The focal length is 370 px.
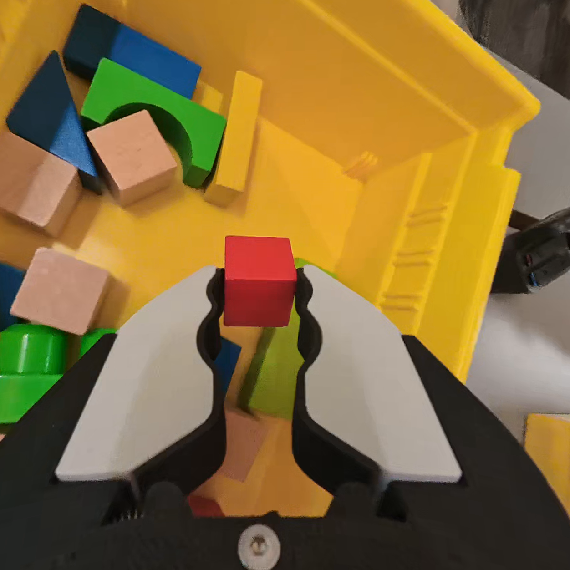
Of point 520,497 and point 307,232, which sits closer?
point 520,497

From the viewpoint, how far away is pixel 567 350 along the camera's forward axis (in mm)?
474

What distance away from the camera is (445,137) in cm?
19.9

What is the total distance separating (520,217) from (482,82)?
0.332m

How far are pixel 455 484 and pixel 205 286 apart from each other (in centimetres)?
7.9

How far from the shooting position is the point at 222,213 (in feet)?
0.690

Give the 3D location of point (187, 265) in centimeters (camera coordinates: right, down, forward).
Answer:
(-5.6, -1.1, 20.1)

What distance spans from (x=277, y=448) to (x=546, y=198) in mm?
440

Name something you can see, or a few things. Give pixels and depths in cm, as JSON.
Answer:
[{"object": "red cube", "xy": [260, 282], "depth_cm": 12.2}]

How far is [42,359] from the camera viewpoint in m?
0.146

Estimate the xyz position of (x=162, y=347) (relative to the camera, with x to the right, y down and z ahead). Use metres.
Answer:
(-0.030, 0.015, 0.087)

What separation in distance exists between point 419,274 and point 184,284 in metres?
0.120

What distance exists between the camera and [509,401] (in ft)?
1.405

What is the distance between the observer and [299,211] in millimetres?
233

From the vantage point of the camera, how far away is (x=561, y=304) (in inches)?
18.48

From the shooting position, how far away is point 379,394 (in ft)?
0.258
